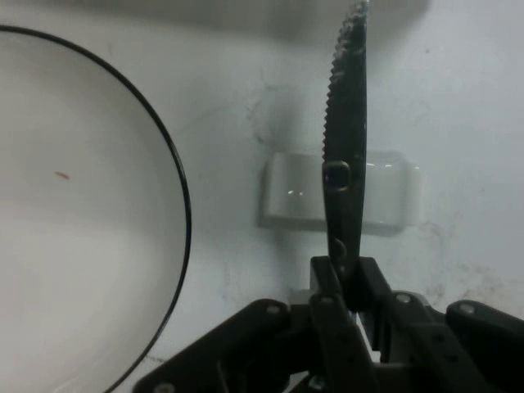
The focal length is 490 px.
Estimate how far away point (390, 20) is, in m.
0.252
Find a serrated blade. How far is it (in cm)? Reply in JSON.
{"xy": [345, 133], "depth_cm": 17.3}
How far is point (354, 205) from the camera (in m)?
0.176
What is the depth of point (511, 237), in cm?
24.9
